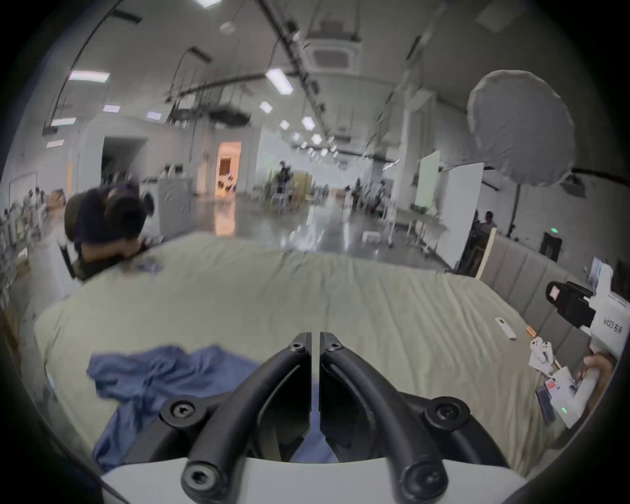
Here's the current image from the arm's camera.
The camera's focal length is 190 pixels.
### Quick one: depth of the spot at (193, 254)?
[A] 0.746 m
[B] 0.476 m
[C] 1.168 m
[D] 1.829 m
A

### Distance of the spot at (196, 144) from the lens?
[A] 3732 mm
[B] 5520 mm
B

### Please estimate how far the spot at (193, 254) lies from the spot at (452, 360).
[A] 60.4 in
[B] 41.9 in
B

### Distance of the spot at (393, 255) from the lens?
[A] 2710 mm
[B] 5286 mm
A

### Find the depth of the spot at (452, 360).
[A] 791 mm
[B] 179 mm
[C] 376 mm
C

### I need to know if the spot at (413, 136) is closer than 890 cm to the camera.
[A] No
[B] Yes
B

